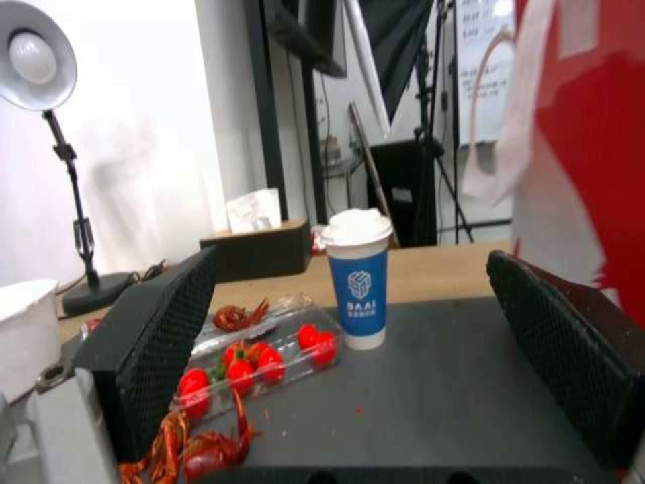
point (616, 102) camera range (centimetres): 17.6
depth at point (256, 364) (centimetres): 37.5
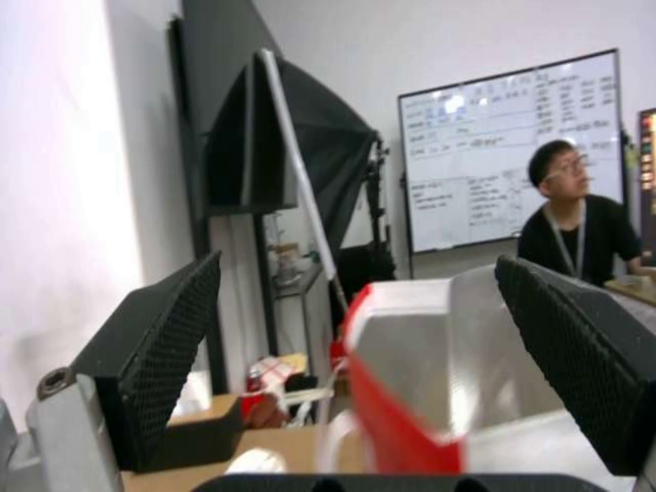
point (288, 37) camera range (centimetres): 253.2
depth at point (195, 324) (centimetres): 9.8
